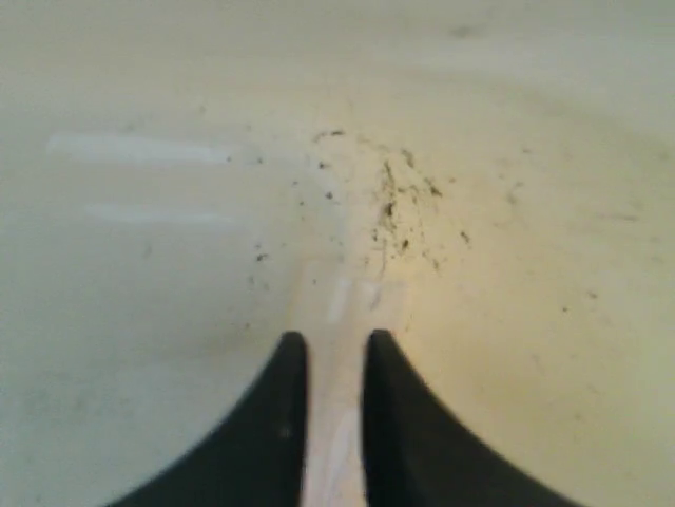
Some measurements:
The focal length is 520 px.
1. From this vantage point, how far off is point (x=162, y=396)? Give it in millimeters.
Around 128 millimeters
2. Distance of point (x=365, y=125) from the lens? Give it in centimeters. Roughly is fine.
Around 13 centimeters
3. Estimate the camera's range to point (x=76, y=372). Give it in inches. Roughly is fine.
Around 5 inches
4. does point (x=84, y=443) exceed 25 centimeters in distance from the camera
No
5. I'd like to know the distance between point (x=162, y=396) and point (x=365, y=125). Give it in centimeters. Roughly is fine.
Around 8 centimeters
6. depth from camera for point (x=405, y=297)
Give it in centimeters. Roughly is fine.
Around 14 centimeters
